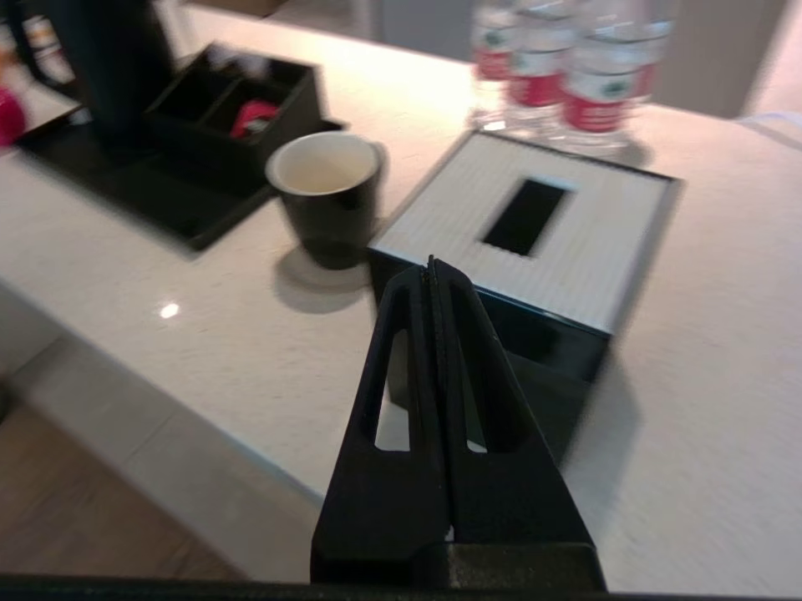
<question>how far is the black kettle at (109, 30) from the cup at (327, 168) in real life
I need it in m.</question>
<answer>Roughly 0.299 m.</answer>
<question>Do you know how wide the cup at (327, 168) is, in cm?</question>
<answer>Roughly 8.4 cm.</answer>
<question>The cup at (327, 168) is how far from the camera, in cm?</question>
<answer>Roughly 47.4 cm.</answer>
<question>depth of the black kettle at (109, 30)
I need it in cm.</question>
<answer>Roughly 55.2 cm.</answer>
